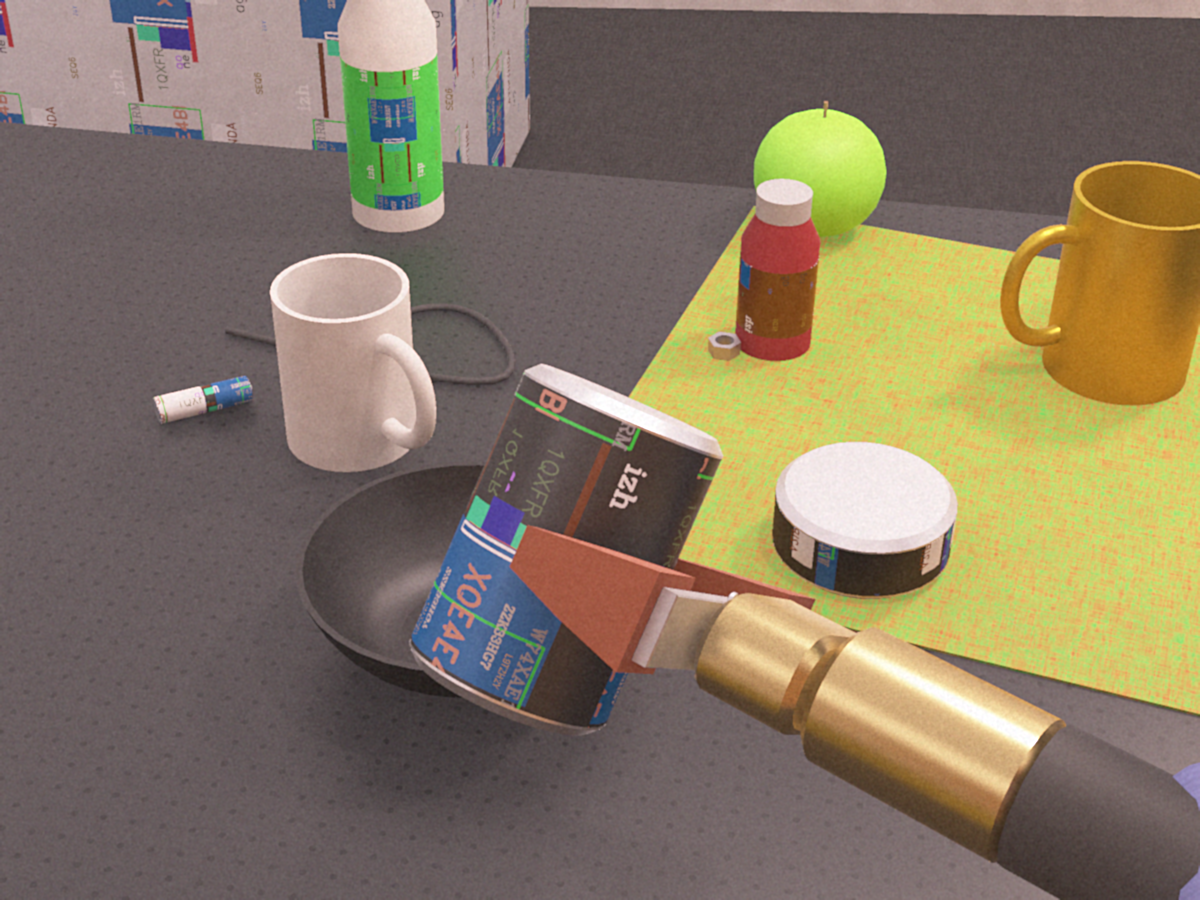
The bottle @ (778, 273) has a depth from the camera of 93.3 centimetres.
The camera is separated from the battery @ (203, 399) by 91.1 centimetres.
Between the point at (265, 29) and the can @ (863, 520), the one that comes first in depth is the can @ (863, 520).
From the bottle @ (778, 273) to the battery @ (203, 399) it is 31.5 centimetres.
